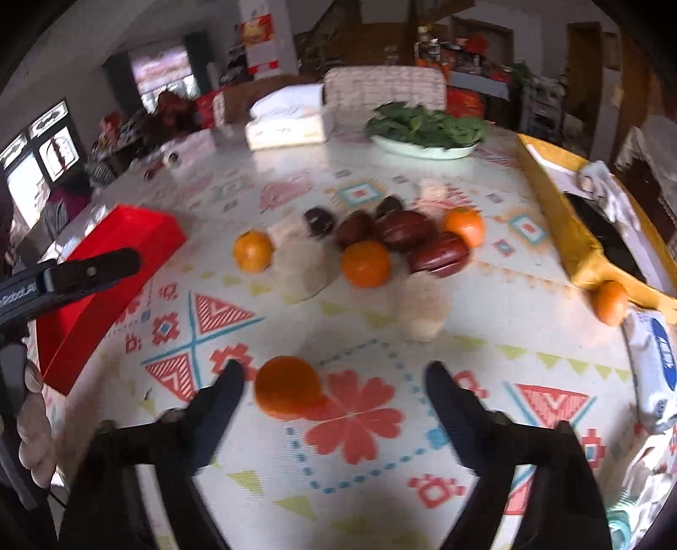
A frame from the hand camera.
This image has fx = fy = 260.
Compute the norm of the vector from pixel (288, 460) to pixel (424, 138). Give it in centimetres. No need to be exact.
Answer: 37 cm.
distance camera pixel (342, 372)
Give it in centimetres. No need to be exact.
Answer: 14 cm.
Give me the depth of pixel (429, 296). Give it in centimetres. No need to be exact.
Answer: 14 cm.
